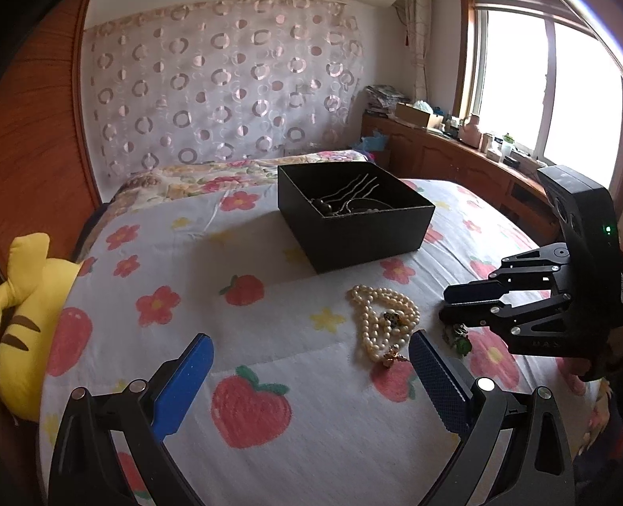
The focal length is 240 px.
is point (508, 161) more distant from the lens than point (439, 289)
Return JSON.
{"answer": true}
Can you tell how far point (373, 109) is from the camera, in centimetres? Round it. Return JSON.
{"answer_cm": 192}
How much larger is the depth of point (311, 336) than that of point (362, 429), in centimetres? Round it. Return JSON.
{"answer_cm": 5}
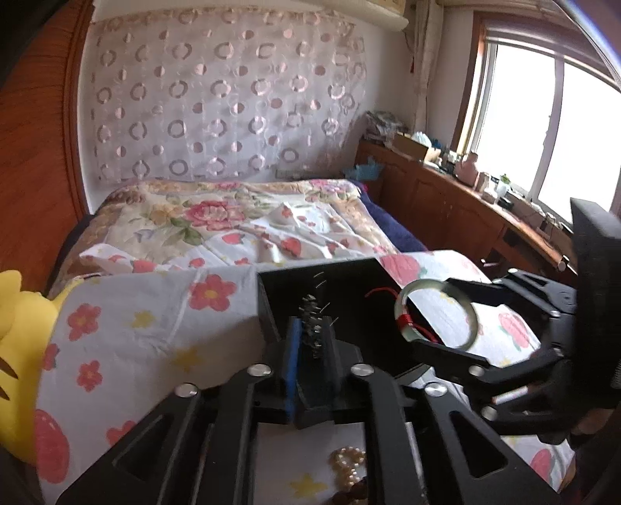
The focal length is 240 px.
is point (215, 356) more distant from the lens than point (381, 379)
Return JSON.
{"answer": true}
Can you tell how far point (434, 166) is from the camera, in centimetres? Round it. Return JSON.
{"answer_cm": 146}
How much larger is the depth of point (448, 231) than that of point (338, 327), in centimetres? Round it. Return JSON.
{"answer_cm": 110}
